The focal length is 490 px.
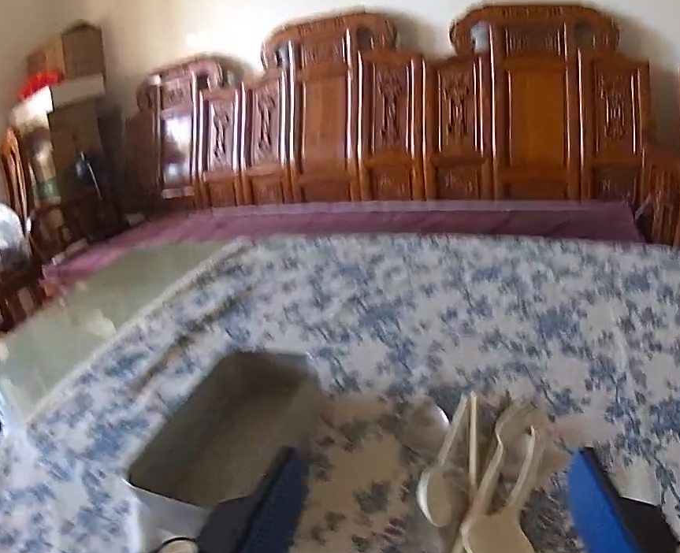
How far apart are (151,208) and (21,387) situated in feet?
5.038

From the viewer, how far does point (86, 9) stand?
6.555ft

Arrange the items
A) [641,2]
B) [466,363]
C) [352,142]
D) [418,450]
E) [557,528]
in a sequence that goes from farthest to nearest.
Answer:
[352,142] → [641,2] → [466,363] → [418,450] → [557,528]

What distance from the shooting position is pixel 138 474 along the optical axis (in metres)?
0.382

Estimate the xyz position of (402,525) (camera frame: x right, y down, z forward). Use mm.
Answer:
(43, 191, 339)

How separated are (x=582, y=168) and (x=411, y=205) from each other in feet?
1.756

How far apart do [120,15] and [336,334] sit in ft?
7.099

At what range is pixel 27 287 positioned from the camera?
172.3cm

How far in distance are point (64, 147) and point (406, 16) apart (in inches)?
59.98

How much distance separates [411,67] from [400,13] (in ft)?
0.694

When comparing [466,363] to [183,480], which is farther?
[466,363]

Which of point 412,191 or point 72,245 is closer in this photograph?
point 412,191

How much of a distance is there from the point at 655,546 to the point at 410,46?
65.05 inches

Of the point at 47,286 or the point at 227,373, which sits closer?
the point at 227,373

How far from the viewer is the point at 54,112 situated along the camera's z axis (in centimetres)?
180.1

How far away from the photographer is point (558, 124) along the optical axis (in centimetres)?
129.6

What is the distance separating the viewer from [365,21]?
148.1cm

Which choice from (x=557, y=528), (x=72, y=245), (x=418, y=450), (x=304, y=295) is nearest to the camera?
(x=557, y=528)

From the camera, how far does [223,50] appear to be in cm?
178.6

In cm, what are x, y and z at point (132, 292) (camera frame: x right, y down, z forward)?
(-41.7, 2.1, 91.1)

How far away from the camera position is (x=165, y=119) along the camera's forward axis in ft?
6.431

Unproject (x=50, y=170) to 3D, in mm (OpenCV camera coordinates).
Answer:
(-1312, -499, 1858)

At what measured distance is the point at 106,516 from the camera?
1.285 ft
